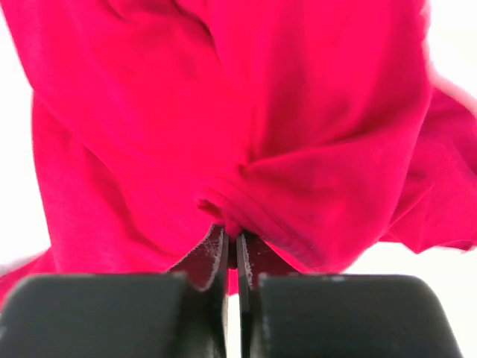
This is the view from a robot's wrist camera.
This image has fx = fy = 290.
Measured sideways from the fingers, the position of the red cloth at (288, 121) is 3cm to the right.
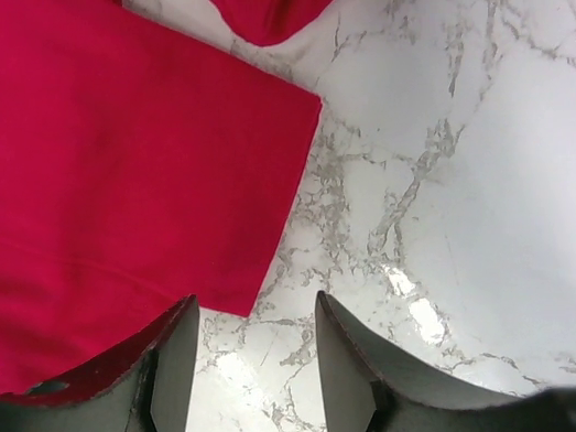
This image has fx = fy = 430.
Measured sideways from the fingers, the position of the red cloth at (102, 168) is 6cm to the left.
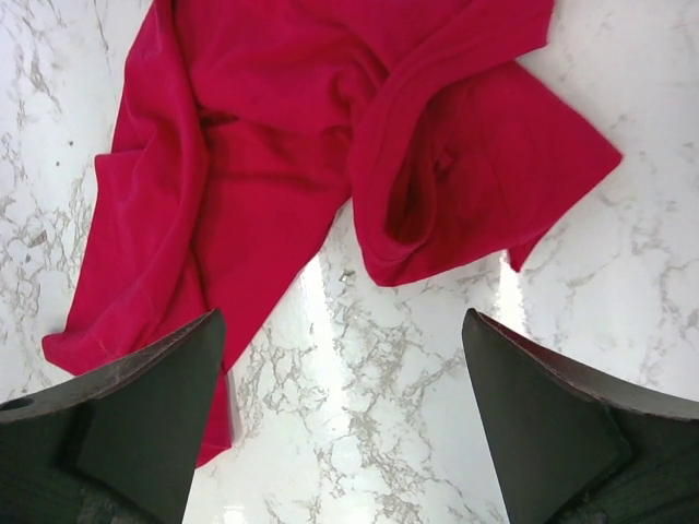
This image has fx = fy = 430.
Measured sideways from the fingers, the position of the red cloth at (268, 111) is 5cm to the left.
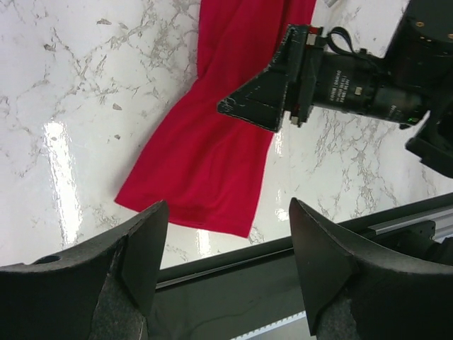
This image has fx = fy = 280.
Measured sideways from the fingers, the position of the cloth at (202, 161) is 4cm to the left.
